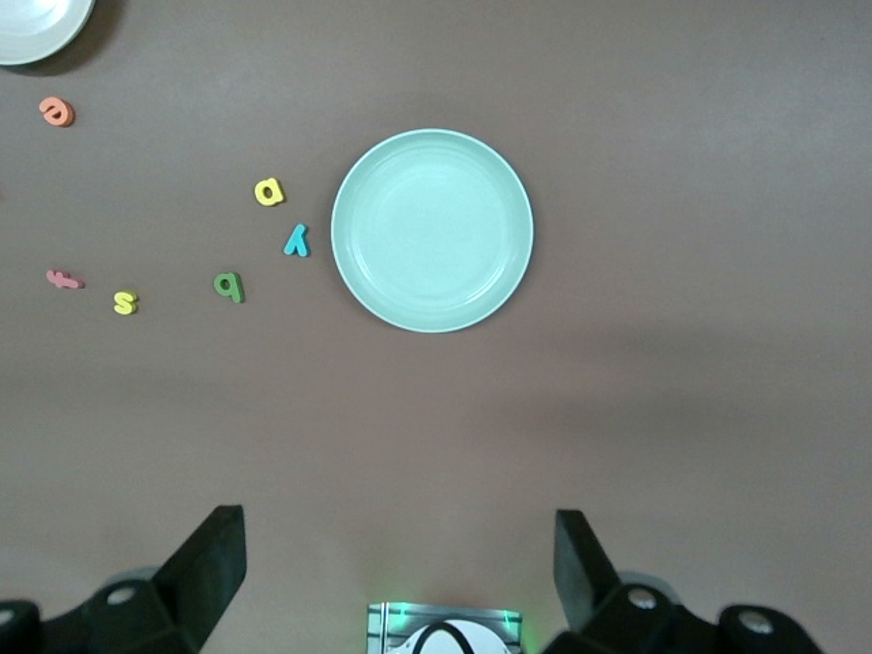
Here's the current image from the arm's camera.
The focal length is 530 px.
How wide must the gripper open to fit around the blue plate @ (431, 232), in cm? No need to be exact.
Approximately 20 cm.

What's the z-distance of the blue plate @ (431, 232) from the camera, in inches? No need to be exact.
I'd say 21 in.

